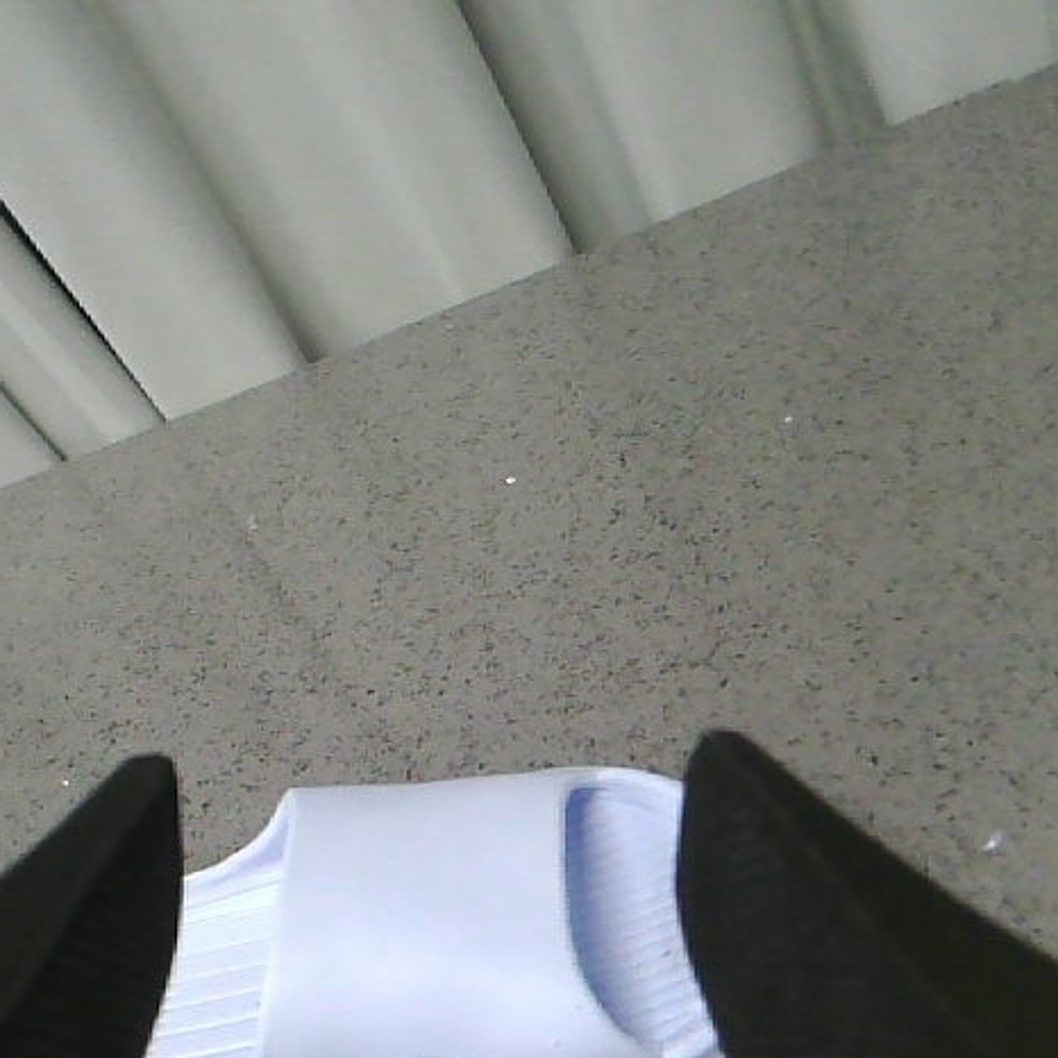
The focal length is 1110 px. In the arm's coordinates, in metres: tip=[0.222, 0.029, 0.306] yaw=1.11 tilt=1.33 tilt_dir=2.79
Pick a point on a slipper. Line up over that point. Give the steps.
Slipper: pixel (427, 931)
Where the gripper would land: below the picture
Gap right in the picture ~ -0.065 m
Gap up in the picture ~ 0.087 m
Picture right, in the arm's axes = (cos(yaw), sin(yaw)) = (cos(1.11), sin(1.11)) = (0.445, 0.896)
Picture up, in the arm's axes = (-sin(yaw), cos(yaw)) = (-0.896, 0.445)
Move = gap right * picture right + gap up * picture up = -0.065 * (0.445, 0.896) + 0.087 * (-0.896, 0.445) = (-0.107, -0.020) m
New position = tip + move = (0.222, 0.029) + (-0.107, -0.020) = (0.115, 0.009) m
Distance to move = sqrt((-0.107)**2 + (-0.020)**2) = 0.109 m
Already lined up (within 0.02 m)? 0.109 >= 0.02, so no
